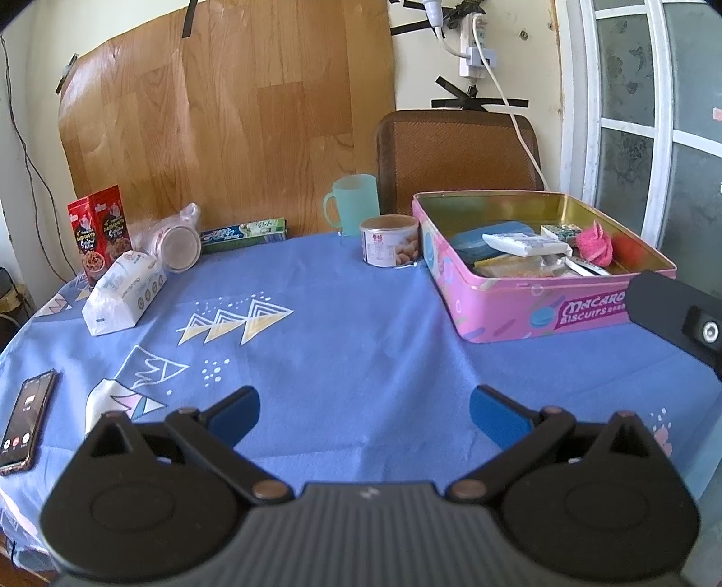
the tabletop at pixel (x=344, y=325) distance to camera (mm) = 342
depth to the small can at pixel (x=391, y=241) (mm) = 436
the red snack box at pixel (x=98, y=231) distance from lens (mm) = 435
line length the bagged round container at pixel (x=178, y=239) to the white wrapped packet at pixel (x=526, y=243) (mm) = 545
